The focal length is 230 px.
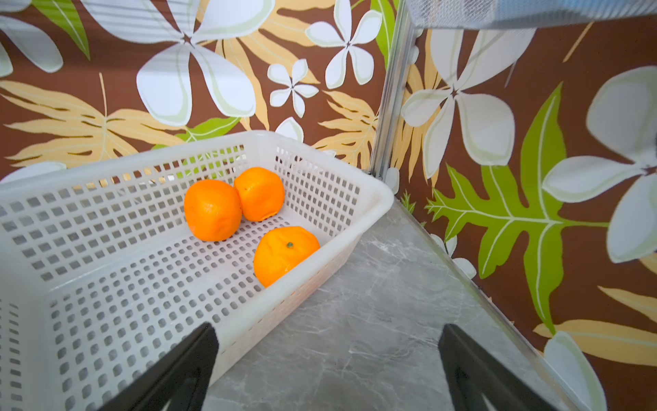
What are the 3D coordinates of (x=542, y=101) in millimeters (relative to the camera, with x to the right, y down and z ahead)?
(231, -104, 246)

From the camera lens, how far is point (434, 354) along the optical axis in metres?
0.226

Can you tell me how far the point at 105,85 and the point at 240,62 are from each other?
0.698ft

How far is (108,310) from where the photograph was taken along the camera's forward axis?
229 mm

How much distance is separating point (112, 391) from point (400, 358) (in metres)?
0.242

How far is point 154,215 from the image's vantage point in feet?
0.909

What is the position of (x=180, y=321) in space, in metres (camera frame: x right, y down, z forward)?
(-0.143, 0.106, 0.226)

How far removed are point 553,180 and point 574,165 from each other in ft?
0.071

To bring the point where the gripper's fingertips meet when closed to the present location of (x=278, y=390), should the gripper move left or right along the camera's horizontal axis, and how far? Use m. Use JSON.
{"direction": "left", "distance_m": 0.042}

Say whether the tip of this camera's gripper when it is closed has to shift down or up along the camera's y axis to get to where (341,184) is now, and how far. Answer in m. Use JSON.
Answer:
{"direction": "up", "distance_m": 0.076}

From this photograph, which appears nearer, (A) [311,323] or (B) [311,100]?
(A) [311,323]

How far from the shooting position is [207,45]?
37.7 cm

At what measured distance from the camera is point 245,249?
31.2 centimetres

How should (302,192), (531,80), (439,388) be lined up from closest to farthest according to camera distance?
(439,388) < (531,80) < (302,192)

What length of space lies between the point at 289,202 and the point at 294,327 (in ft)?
0.622

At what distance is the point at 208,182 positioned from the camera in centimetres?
30.0

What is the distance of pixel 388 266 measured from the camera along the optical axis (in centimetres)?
30.9

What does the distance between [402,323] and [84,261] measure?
1.108 feet

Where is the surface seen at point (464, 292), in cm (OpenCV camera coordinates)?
(17.0, 10.1, 28.5)

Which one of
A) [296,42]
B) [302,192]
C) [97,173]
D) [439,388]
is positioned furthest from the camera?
[296,42]

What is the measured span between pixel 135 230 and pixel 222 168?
0.128 m

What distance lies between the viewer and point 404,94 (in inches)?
19.13

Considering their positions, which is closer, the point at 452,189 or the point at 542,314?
the point at 542,314

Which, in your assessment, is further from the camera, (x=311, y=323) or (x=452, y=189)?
(x=452, y=189)

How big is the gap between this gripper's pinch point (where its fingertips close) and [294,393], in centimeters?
13.9

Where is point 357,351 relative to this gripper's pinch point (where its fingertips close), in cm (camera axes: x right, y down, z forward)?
(2.8, 8.1, 12.7)

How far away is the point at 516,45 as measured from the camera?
0.874 ft
